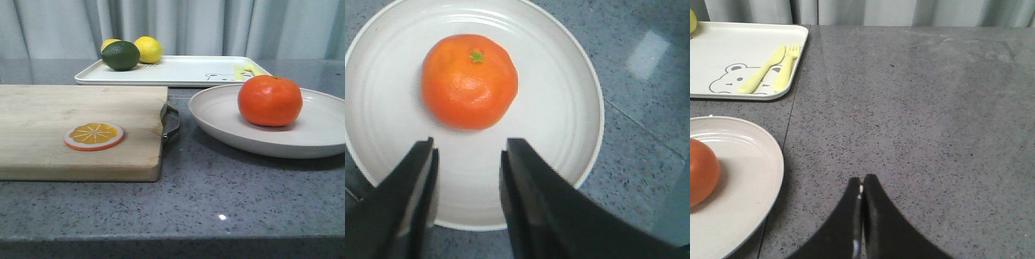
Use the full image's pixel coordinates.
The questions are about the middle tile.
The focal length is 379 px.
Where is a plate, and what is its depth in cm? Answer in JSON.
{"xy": [376, 131], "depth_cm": 28.0}
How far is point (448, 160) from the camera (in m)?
0.282
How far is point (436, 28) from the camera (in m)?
0.330
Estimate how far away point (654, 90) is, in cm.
34.0
